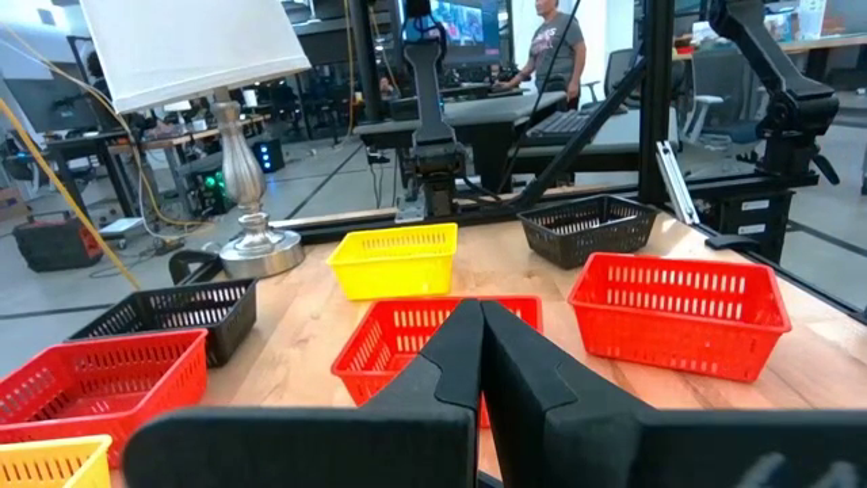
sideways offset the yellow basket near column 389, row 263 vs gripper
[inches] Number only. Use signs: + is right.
-2.6
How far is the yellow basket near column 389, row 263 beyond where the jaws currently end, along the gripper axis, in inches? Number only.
14.6
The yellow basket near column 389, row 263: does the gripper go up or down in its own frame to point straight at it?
down
